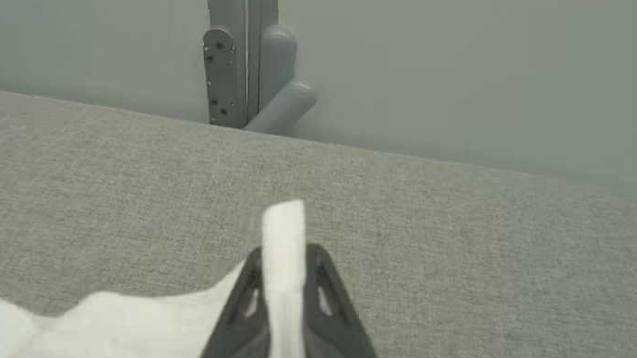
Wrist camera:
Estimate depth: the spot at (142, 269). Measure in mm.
160 mm.
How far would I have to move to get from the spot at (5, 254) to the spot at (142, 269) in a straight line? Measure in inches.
2.0 in.
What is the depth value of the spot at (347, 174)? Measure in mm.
222 mm.
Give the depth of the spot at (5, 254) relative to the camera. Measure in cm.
15.3 cm.
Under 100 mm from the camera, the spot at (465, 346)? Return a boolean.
False
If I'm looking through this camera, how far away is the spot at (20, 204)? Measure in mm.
170 mm.
